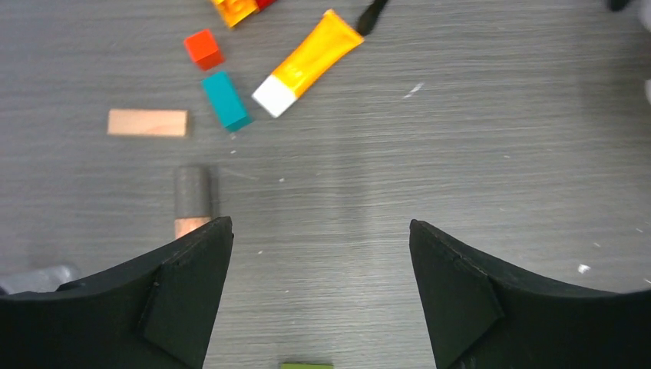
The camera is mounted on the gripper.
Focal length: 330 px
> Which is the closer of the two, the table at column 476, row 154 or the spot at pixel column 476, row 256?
the spot at pixel column 476, row 256
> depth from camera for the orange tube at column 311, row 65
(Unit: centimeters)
31.6 centimeters
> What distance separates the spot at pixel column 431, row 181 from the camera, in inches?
12.9 inches
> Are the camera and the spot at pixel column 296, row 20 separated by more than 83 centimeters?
no
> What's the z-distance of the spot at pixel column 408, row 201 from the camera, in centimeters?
32.5 centimeters
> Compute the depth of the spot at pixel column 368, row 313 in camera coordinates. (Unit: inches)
12.5 inches
